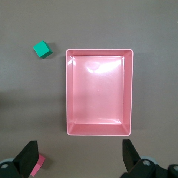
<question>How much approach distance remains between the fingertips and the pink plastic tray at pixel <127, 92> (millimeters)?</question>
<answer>About 398 mm.</answer>
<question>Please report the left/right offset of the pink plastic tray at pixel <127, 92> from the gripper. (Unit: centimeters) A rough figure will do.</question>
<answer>Around 16 cm to the right.</answer>
